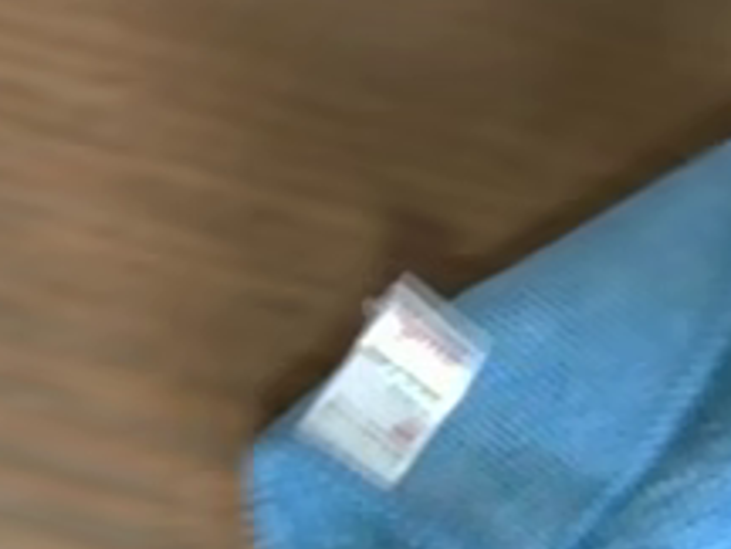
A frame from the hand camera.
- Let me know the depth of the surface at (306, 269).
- It's about 215 mm away.
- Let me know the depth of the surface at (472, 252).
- It's about 221 mm away.
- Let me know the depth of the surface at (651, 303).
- It's about 207 mm away.
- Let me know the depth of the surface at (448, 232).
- It's about 221 mm away.
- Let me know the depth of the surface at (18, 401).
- It's about 202 mm away.
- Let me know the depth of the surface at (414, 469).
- It's about 199 mm away.
